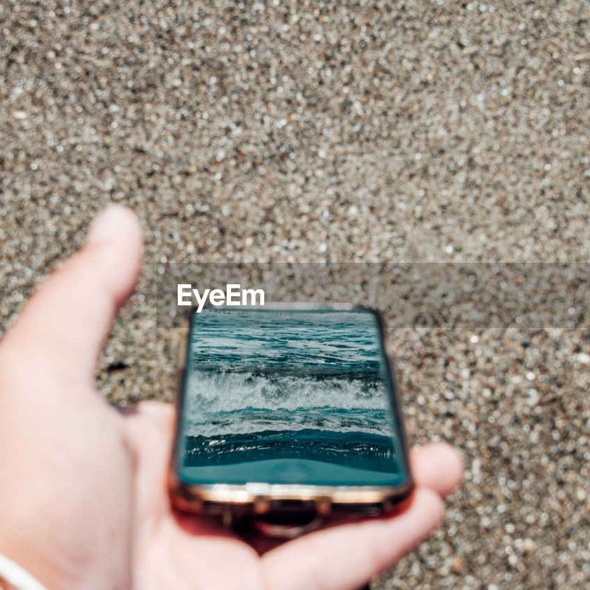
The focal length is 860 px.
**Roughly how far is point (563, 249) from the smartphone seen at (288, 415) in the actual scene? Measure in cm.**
About 17.2cm

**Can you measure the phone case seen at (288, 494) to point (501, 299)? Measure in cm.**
About 16.7cm

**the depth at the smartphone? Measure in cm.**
About 29.7cm

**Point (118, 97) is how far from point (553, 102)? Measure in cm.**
About 21.2cm

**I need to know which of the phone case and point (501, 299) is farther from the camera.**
Point (501, 299)

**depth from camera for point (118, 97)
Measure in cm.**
About 41.8cm

